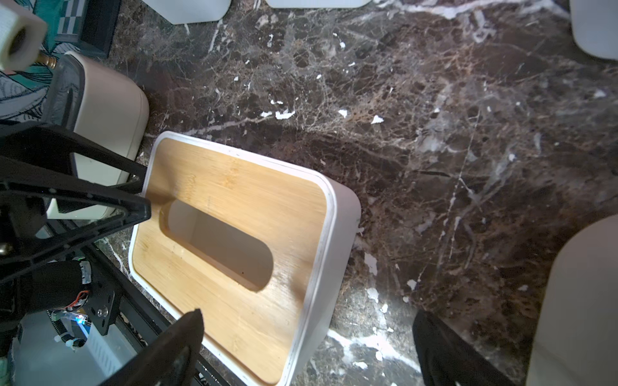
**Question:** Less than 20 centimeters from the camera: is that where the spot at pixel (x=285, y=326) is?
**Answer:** Yep.

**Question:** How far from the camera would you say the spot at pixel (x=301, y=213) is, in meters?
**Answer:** 0.12 meters.

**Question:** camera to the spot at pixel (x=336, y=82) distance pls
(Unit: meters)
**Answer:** 0.18 meters.

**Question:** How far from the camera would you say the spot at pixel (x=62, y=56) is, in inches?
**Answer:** 11 inches.

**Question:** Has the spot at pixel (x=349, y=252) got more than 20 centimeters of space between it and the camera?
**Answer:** Nope.

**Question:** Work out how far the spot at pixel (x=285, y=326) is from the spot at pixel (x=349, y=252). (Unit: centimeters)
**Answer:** 6 centimeters.

